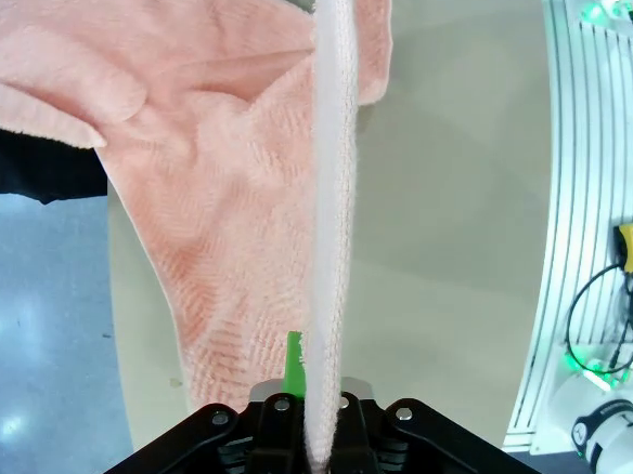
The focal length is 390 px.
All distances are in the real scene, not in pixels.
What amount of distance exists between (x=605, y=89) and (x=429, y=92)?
0.403 m

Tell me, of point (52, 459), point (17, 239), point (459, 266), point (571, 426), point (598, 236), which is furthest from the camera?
point (52, 459)

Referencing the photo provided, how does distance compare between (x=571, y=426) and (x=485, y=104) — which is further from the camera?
(x=571, y=426)

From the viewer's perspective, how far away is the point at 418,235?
46.8 cm

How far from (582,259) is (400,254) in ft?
1.241

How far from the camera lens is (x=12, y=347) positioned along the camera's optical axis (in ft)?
5.439

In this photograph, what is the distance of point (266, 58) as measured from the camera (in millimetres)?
398

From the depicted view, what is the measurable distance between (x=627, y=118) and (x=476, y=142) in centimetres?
39.9

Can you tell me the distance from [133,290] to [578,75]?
0.808m

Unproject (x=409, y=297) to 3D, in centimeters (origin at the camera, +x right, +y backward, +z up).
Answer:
(11.6, -47.8, -7.5)

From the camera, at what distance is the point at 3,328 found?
164.9cm

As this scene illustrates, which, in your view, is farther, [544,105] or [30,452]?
[30,452]

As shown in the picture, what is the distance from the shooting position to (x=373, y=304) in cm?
48.5

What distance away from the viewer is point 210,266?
1.380 feet

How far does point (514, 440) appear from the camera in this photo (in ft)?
2.066

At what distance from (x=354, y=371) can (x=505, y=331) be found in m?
0.208

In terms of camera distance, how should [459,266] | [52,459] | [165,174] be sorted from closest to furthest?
1. [165,174]
2. [459,266]
3. [52,459]

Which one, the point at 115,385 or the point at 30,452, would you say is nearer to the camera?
the point at 115,385

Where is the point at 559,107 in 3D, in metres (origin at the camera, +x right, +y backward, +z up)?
(0.412, -0.555, 0.223)

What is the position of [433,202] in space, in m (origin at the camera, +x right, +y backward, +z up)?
(0.141, -0.462, 0.042)

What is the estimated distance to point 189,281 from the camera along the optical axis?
1.367 ft

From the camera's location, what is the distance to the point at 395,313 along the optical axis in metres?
0.482

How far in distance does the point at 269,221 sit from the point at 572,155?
0.522 m
